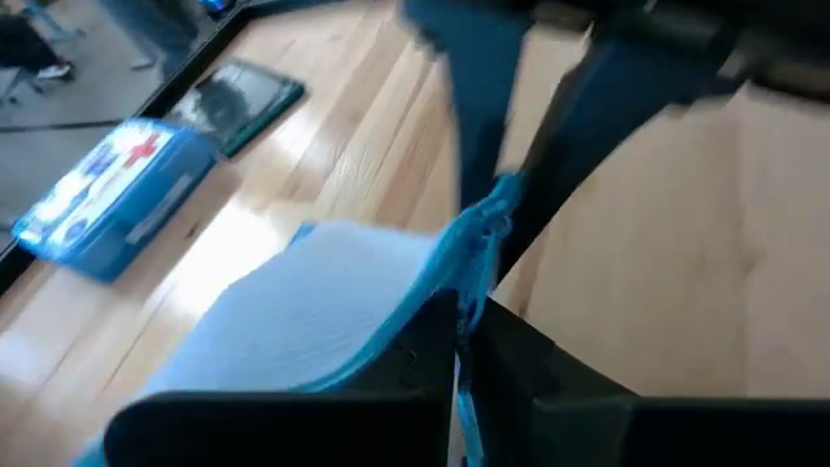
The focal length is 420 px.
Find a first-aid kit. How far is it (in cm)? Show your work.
Position in the image: (94, 222)
Endpoints: (54, 261), (188, 127)
Size in the image = sqrt((188 - 54)**2 + (261 - 127)**2) = 190 px
True size ~ 15.2 cm
Depth = focal length * true size / size in the image = 420 * 15.2 / 190 = 33.6 cm
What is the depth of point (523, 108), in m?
0.31
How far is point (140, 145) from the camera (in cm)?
38.8
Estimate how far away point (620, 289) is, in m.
0.20
